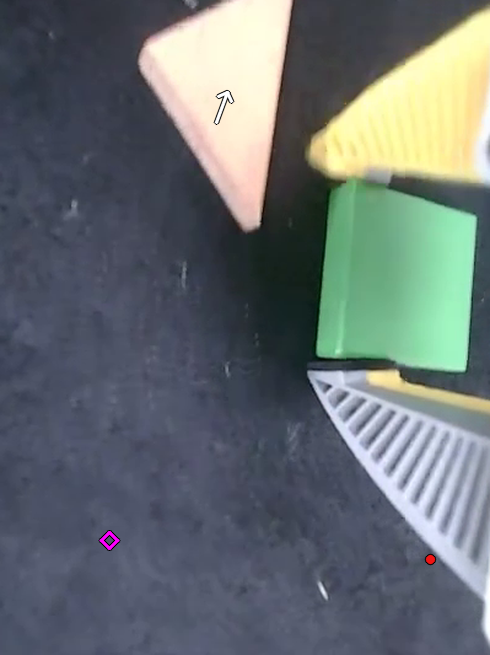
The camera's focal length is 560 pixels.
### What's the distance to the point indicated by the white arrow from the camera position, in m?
0.102 m

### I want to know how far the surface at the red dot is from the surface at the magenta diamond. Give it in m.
0.074 m

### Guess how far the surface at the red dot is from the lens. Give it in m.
0.125 m

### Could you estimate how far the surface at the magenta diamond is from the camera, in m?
0.091 m

